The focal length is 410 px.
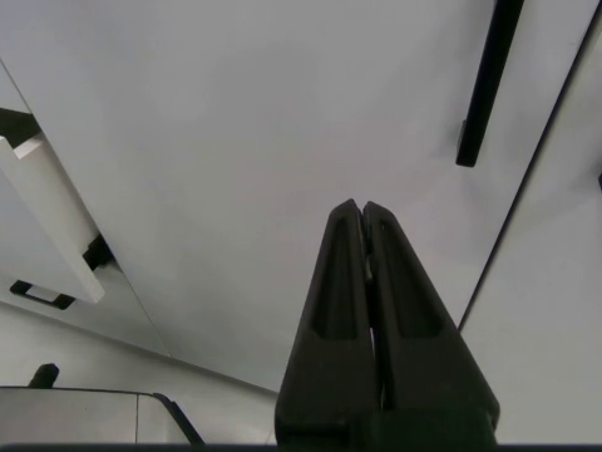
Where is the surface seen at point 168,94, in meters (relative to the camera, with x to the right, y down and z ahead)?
(-0.092, -0.092, 0.294)

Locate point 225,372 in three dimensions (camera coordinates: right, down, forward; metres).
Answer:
(-0.118, 0.232, 0.656)

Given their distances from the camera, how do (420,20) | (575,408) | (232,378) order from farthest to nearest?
(232,378) → (575,408) → (420,20)

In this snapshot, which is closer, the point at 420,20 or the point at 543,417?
the point at 420,20

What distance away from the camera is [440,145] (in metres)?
0.24

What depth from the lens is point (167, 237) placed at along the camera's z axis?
431mm

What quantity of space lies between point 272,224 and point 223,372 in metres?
0.40

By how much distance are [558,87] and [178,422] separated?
53.1 centimetres

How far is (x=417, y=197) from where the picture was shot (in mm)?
275

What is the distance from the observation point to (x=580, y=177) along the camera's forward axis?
22.2 centimetres

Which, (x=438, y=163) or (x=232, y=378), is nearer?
(x=438, y=163)

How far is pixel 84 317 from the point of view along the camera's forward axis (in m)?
0.71

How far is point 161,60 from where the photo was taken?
0.28 m

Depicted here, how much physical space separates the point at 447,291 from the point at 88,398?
1.507 feet

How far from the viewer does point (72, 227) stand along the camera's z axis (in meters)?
0.46

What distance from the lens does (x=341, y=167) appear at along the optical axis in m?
0.28

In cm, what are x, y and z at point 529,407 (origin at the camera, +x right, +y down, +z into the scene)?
(24.2, 19.2, 41.0)

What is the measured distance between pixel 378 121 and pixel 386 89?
21 millimetres

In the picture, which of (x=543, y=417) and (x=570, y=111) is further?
(x=543, y=417)

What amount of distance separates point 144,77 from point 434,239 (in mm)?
235

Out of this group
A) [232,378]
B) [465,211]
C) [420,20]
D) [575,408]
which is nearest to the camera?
[420,20]

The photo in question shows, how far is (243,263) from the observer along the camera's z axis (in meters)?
0.41
